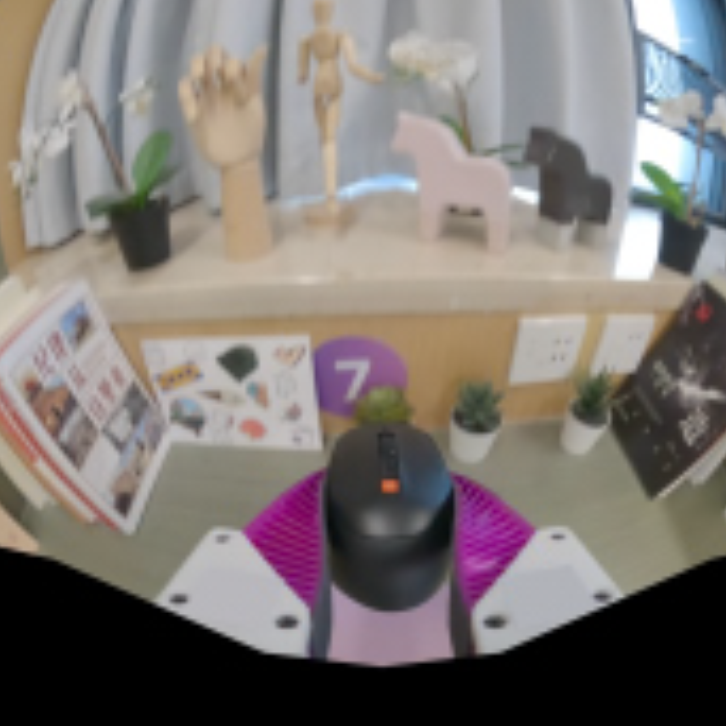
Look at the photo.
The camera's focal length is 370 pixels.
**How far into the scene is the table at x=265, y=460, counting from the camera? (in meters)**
Estimated at 0.439 m.

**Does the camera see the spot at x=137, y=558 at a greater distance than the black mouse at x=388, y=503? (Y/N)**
Y

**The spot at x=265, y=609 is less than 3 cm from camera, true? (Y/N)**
N

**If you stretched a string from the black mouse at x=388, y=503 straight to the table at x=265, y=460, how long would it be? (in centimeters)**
approx 35.1 cm

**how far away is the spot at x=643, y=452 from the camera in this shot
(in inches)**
Approximately 14.4 in.

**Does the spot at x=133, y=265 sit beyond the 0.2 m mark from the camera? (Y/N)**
Y

